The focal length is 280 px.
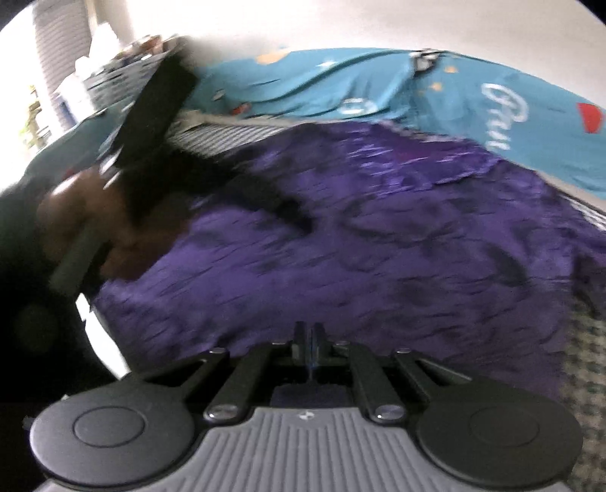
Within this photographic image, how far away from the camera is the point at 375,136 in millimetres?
431

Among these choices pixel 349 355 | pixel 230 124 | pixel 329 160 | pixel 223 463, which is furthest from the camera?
pixel 230 124

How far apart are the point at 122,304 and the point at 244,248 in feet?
0.51

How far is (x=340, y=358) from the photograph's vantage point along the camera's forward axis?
0.09 metres

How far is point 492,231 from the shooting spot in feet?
0.85

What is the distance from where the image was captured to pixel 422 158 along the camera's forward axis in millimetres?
371

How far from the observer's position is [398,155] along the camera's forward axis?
0.38 m

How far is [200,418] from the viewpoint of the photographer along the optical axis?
0.05m

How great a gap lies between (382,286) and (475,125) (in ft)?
1.20

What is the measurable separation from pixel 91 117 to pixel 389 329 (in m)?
0.83

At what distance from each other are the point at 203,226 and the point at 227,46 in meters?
0.68

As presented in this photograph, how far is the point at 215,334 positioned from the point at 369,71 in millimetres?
519

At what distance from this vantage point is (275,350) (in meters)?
0.09

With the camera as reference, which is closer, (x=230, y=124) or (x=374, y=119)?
(x=374, y=119)

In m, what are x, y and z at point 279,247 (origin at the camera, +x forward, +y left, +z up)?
(0.290, 0.028, 0.016)

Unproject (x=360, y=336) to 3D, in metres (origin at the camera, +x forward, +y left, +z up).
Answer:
(0.208, -0.041, -0.056)

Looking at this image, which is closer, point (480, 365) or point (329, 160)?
point (480, 365)

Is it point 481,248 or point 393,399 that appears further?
point 481,248

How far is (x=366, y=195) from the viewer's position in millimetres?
330

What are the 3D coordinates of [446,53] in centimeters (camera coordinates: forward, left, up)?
(36.1, -25.5, 38.3)

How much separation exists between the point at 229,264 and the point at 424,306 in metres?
0.19

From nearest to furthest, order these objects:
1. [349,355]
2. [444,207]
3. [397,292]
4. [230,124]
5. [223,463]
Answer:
[223,463], [349,355], [397,292], [444,207], [230,124]

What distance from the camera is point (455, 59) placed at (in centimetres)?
35.0
